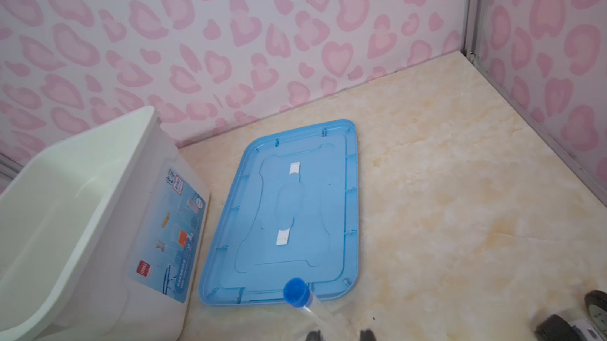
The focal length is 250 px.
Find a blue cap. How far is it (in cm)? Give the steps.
Location: (296, 291)
Edge pixels: (285, 284), (307, 300)
Span in pixels = √((307 − 285)² + (300 − 284)²) = 27 px
Physical span ≈ 1.8 cm
Distance = focal length × physical span / span in pixels = 250 × 1.8 / 27 = 16.7 cm
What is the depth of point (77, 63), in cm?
51.9
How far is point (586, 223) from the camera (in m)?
0.289
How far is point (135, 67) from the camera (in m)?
0.538
